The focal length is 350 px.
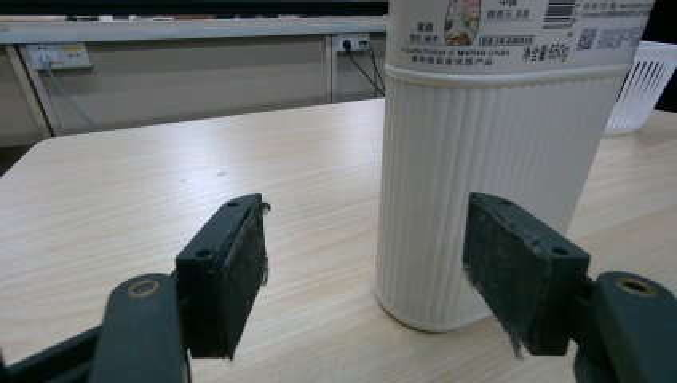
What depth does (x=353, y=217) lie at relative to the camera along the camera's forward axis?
25.6cm

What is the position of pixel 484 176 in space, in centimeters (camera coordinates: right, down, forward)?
(5.3, -0.6, 12.7)

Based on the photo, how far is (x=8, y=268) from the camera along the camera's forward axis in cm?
20.3

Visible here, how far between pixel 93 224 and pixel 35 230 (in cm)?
3.5

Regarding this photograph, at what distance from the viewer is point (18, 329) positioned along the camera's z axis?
165 mm

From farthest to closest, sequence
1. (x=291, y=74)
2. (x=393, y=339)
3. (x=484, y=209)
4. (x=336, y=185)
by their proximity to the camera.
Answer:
(x=291, y=74) → (x=336, y=185) → (x=393, y=339) → (x=484, y=209)

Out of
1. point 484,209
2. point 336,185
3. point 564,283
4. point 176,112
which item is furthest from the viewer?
point 176,112

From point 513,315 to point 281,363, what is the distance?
107mm

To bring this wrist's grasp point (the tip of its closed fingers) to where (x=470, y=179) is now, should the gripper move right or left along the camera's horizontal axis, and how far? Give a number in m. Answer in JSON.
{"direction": "right", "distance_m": 0.038}

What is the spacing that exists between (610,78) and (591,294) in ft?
0.32

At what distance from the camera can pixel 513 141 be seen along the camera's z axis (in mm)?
123

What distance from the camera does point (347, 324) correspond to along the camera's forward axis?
6.65 inches

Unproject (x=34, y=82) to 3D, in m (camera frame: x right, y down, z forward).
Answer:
(-1.078, -0.389, 1.218)

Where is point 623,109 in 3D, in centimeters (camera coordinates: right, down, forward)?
(31.8, -9.2, 38.4)

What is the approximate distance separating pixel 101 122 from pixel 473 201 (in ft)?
5.37

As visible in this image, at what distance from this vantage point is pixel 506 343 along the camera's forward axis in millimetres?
159

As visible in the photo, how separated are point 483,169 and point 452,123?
0.073ft

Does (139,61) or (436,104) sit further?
(139,61)

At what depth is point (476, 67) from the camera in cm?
10.6

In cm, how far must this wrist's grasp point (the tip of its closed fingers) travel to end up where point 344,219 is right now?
14.1

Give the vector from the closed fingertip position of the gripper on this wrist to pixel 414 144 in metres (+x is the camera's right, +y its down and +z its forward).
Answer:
(0.018, -0.025, 0.011)

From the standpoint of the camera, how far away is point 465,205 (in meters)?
0.13

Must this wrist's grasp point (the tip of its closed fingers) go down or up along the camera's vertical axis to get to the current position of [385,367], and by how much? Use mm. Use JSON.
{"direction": "down", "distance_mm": 68}

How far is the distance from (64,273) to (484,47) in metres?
0.24

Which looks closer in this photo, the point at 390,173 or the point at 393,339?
the point at 390,173

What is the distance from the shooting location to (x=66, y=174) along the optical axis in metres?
0.32

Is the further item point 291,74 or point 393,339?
point 291,74
